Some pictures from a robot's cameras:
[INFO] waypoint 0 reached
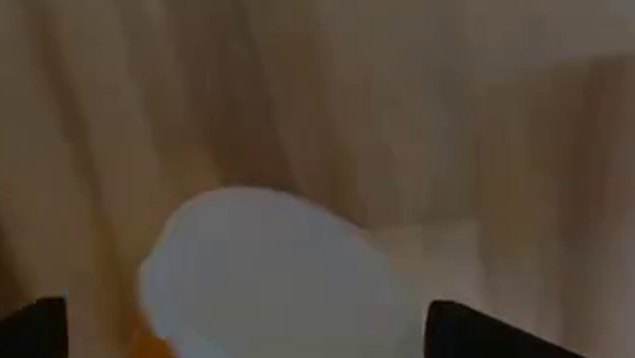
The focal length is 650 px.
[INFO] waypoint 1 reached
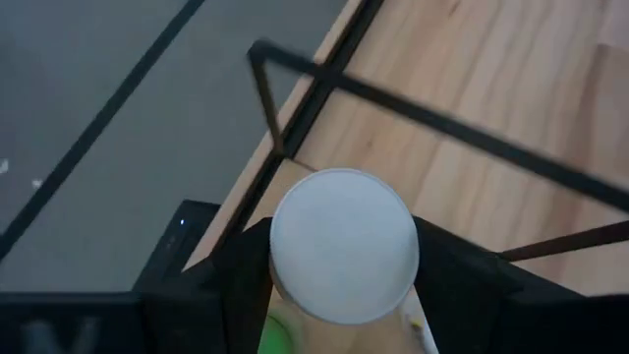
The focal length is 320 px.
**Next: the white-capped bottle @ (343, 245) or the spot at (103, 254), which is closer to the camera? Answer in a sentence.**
Checking the white-capped bottle @ (343, 245) against the spot at (103, 254), the one with less depth is the white-capped bottle @ (343, 245).

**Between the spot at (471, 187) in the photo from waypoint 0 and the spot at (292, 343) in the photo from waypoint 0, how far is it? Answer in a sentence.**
The distance from the spot at (292, 343) in the photo from waypoint 0 to the spot at (471, 187) in the photo from waypoint 0 is 43 mm.

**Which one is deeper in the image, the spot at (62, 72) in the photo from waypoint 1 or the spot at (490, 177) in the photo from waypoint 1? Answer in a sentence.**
Out of the spot at (490, 177) in the photo from waypoint 1 and the spot at (62, 72) in the photo from waypoint 1, the one further from the camera is the spot at (62, 72) in the photo from waypoint 1.

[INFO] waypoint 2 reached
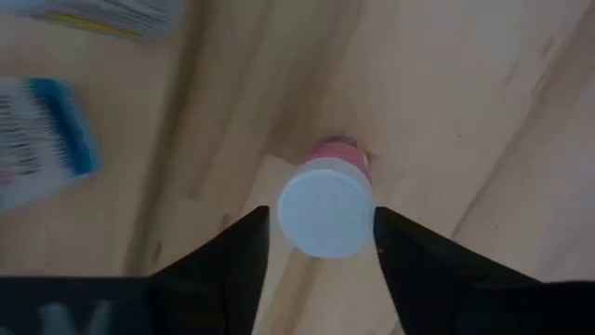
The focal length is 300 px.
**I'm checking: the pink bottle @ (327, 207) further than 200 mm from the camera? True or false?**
false

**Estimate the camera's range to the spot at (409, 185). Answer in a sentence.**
By my estimate, the spot at (409, 185) is 192 mm from the camera.

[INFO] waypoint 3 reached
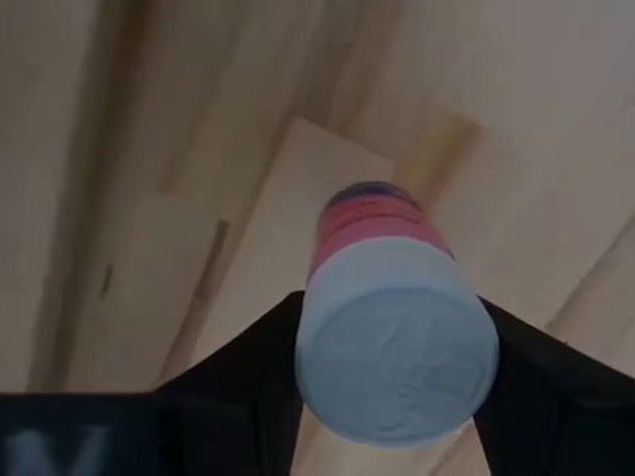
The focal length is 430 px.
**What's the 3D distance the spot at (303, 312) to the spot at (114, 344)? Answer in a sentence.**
The vector from the spot at (303, 312) to the spot at (114, 344) has a length of 155 mm.

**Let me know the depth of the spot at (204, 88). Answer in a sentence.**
Along the camera's viewing axis, the spot at (204, 88) is 154 mm out.

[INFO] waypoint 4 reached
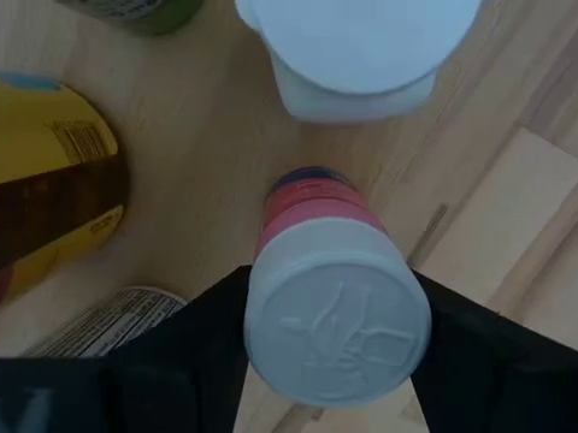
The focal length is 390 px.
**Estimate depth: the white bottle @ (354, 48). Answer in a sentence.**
The white bottle @ (354, 48) sits 63 mm from the camera.

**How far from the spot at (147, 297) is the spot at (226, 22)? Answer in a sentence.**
The 3D distance between the spot at (226, 22) and the spot at (147, 297) comes to 117 mm.

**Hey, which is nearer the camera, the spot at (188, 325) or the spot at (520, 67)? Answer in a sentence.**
Out of the spot at (188, 325) and the spot at (520, 67), closest to the camera is the spot at (188, 325).

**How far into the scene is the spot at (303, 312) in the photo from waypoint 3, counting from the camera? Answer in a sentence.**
The range from the camera to the spot at (303, 312) in the photo from waypoint 3 is 84 mm.

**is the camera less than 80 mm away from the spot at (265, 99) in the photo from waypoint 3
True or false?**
false

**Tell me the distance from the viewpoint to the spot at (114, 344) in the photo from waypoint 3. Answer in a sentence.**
From the lens, the spot at (114, 344) in the photo from waypoint 3 is about 204 mm away.

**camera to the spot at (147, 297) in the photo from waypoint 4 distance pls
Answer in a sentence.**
The camera sees the spot at (147, 297) in the photo from waypoint 4 at a depth of 165 mm.

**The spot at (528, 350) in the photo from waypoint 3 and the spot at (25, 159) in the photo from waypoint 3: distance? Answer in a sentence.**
From the spot at (528, 350) in the photo from waypoint 3 to the spot at (25, 159) in the photo from waypoint 3 it is 135 mm.

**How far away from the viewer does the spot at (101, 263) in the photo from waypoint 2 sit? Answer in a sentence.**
By my estimate, the spot at (101, 263) in the photo from waypoint 2 is 169 mm from the camera.

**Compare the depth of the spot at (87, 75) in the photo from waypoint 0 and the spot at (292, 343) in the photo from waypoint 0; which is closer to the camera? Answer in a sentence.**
The spot at (87, 75) in the photo from waypoint 0 and the spot at (292, 343) in the photo from waypoint 0 differ in depth, and the closer of them is the spot at (292, 343) in the photo from waypoint 0.

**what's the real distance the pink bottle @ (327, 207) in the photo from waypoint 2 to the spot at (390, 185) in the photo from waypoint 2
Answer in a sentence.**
The distance from the pink bottle @ (327, 207) in the photo from waypoint 2 to the spot at (390, 185) in the photo from waypoint 2 is 101 mm.

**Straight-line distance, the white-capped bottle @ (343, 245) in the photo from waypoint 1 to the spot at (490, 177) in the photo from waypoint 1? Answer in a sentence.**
Taking depth into account, the white-capped bottle @ (343, 245) in the photo from waypoint 1 and the spot at (490, 177) in the photo from waypoint 1 are 283 mm apart.

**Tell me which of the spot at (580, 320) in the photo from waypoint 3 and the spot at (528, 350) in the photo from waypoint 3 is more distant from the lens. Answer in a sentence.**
For the spot at (580, 320) in the photo from waypoint 3 versus the spot at (528, 350) in the photo from waypoint 3, the deeper object is the spot at (580, 320) in the photo from waypoint 3.

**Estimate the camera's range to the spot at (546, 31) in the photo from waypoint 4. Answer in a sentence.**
From where the picture was taken, the spot at (546, 31) in the photo from waypoint 4 is about 176 mm away.

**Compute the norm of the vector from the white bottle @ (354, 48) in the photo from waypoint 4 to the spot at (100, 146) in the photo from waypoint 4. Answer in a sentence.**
The vector from the white bottle @ (354, 48) in the photo from waypoint 4 to the spot at (100, 146) in the photo from waypoint 4 has a length of 109 mm.

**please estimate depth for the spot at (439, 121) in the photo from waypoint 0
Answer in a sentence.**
In camera coordinates, the spot at (439, 121) in the photo from waypoint 0 has a depth of 114 mm.

